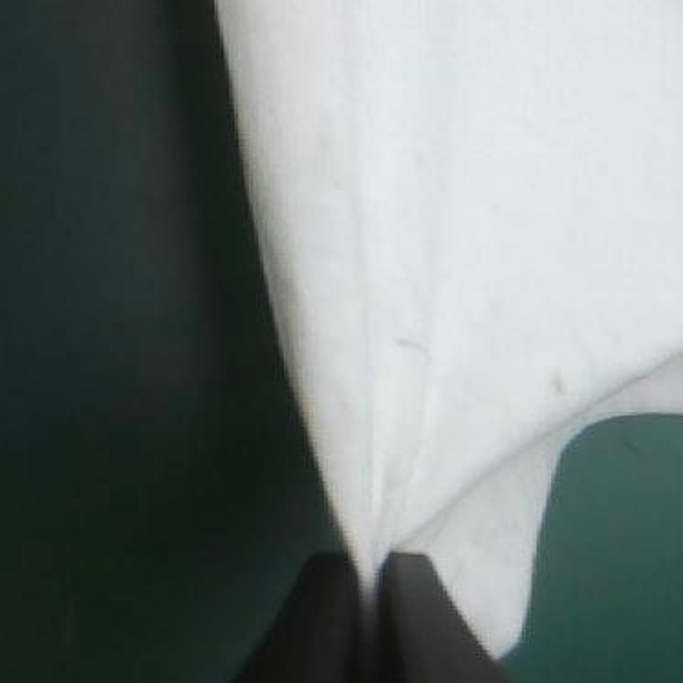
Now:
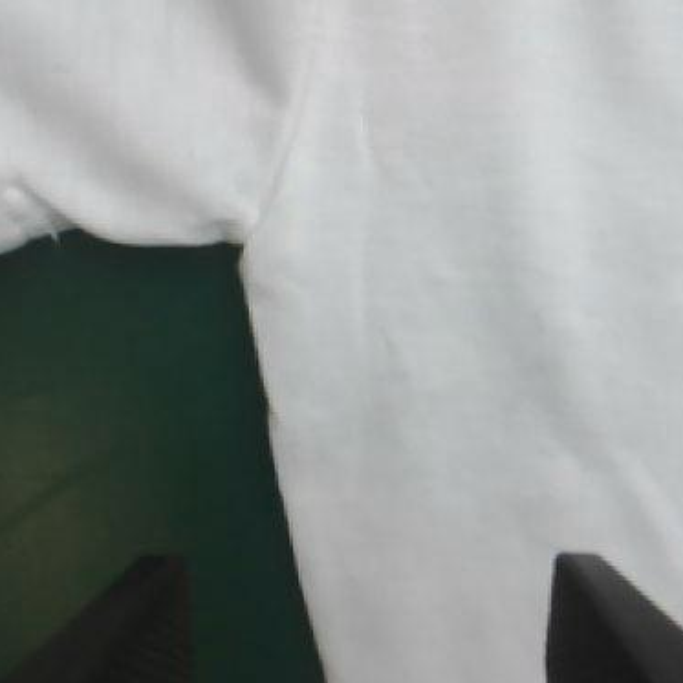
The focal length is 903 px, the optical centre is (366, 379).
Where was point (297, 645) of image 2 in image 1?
out of view
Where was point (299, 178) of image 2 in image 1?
out of view
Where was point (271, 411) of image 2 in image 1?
out of view
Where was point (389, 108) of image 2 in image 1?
out of view
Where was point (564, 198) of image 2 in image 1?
out of view
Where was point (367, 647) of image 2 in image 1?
out of view
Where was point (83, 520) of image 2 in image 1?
out of view
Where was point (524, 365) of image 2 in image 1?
out of view
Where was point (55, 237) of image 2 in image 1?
out of view
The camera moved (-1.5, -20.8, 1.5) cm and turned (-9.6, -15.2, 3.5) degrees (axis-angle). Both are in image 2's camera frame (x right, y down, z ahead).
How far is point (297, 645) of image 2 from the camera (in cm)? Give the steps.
Match in image 1: out of view, so can't triangulate
Depth ≈ 19.6 cm
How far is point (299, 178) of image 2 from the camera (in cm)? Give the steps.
Match in image 1: out of view, so can't triangulate
Depth ≈ 18.3 cm
